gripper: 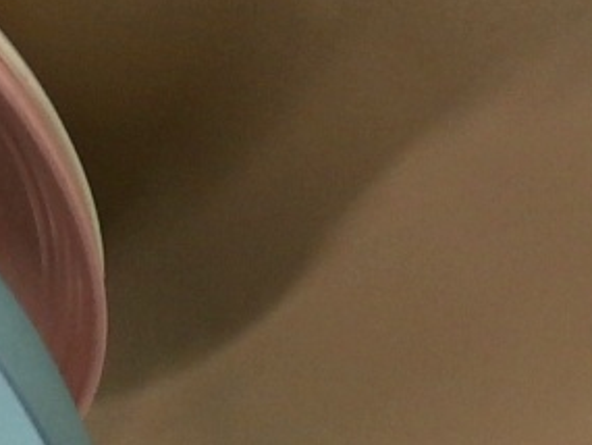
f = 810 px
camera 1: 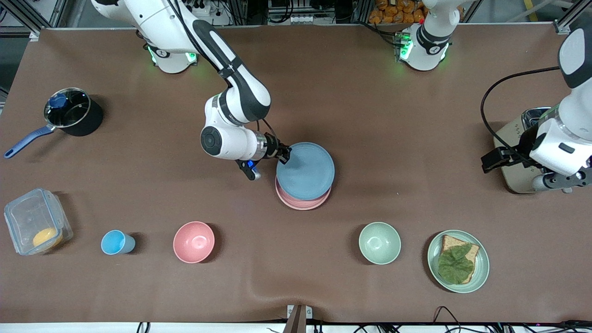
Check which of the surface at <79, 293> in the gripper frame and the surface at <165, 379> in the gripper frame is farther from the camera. The surface at <165, 379> in the gripper frame lies farther out.
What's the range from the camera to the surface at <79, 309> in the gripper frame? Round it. 7 inches from the camera.
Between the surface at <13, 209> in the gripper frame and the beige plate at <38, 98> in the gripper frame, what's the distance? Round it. The distance is about 1 inch.
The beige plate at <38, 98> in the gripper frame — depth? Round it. Roughly 6 inches.
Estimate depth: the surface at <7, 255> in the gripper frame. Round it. About 7 inches.
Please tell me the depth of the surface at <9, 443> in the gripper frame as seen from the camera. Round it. Estimated at 6 inches.
